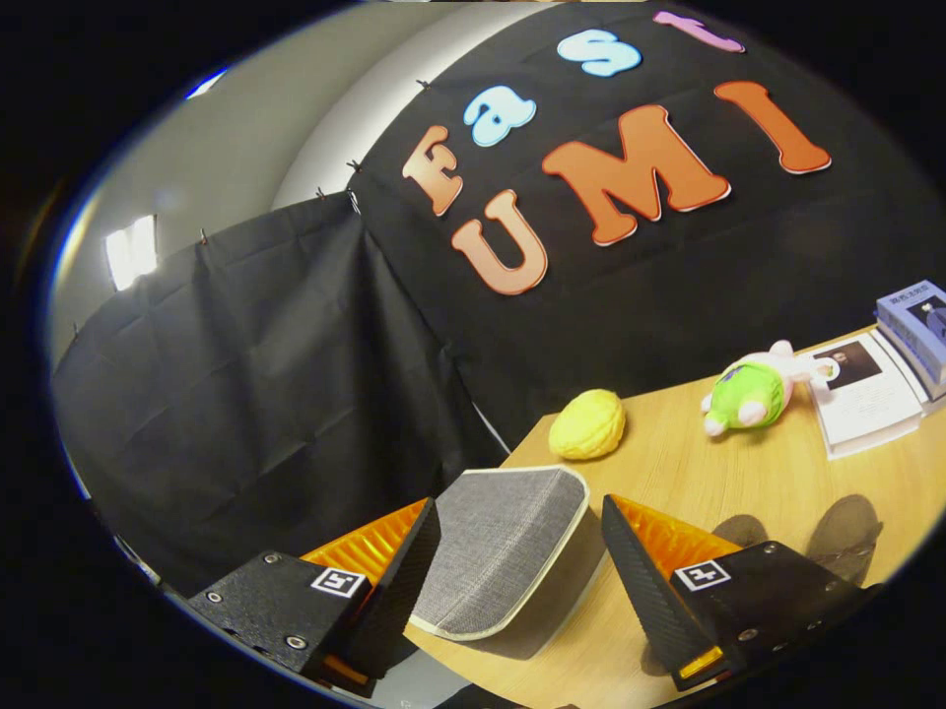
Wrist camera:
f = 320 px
How broad is the yellow ball?
5.5 inches.
